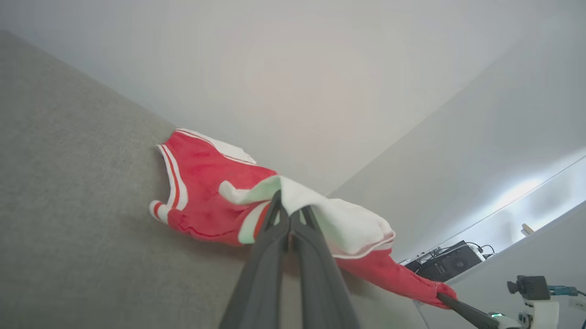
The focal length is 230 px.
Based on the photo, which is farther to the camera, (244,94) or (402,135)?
(402,135)

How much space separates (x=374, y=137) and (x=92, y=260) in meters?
0.692

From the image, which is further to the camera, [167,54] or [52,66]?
[167,54]

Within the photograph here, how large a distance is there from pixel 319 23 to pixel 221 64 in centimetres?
22.8

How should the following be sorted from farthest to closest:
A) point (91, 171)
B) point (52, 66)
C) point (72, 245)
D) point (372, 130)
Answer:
1. point (372, 130)
2. point (52, 66)
3. point (91, 171)
4. point (72, 245)

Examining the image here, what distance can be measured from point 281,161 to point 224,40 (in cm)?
35.9

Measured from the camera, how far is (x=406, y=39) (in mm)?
530

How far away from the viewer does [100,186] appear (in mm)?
201

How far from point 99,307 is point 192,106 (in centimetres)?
45.6

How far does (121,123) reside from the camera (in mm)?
280

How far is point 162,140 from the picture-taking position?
306mm

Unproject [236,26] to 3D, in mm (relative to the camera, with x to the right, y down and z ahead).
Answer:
(-113, -263, 451)

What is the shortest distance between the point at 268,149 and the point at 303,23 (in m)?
0.330

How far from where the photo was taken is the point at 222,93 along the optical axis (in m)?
0.526

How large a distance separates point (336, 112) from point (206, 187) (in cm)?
44.5

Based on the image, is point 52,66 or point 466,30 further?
point 466,30

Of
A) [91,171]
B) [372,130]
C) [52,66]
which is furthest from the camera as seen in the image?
[372,130]

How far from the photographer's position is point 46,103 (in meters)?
0.224

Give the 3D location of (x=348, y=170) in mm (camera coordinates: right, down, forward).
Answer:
(193, 51, 773)

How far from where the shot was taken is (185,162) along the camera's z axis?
290mm

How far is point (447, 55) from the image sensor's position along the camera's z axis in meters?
0.574

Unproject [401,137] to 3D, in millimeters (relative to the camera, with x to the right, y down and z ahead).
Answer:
(354, -60, 722)

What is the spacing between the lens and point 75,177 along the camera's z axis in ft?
0.623
